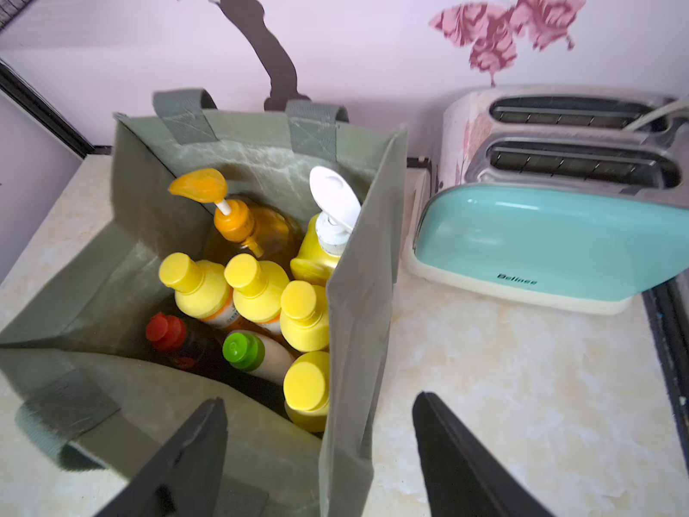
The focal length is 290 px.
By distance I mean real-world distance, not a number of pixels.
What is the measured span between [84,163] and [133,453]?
31.10 inches

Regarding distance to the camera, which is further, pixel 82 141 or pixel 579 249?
pixel 82 141

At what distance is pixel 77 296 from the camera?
0.659ft

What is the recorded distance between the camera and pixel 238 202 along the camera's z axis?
27.7 cm

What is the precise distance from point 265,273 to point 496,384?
1.088ft

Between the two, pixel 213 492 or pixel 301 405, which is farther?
pixel 301 405

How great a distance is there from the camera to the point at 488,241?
0.337 meters

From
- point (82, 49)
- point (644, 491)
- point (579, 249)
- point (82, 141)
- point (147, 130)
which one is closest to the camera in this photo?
point (147, 130)

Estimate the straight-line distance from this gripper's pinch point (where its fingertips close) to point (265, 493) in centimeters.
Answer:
10.3

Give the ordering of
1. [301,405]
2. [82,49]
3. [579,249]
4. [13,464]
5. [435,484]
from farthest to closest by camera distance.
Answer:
[82,49] → [13,464] → [579,249] → [301,405] → [435,484]

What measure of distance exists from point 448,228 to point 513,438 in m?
0.250

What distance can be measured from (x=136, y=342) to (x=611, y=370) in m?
0.538

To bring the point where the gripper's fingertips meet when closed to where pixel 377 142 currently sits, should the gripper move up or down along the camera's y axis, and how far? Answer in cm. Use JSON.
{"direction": "up", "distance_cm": 12.0}

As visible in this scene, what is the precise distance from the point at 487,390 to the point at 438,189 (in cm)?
25.1

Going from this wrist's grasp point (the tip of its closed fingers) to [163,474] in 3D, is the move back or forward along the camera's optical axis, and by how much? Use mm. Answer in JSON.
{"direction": "back", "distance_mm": 34}

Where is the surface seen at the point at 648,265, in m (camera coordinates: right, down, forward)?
(0.295, 0.005, 0.311)

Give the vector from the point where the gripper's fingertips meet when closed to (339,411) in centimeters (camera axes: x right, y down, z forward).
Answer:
(0.4, 2.9, 6.3)

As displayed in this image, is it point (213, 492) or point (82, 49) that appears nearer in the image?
point (213, 492)

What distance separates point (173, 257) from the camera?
0.781 feet

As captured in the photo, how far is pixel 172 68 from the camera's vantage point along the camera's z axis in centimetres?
48.6

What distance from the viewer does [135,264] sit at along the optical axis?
0.765ft

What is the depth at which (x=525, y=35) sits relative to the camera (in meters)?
0.399

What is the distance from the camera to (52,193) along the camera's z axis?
0.657 meters

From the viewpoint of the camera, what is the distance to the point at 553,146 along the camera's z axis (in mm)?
300

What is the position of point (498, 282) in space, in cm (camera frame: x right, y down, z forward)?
(20.0, 2.8, 40.2)

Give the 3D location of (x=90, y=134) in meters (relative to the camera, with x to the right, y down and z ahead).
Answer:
(-0.634, -0.287, 0.657)

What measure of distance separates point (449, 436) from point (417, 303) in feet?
1.242
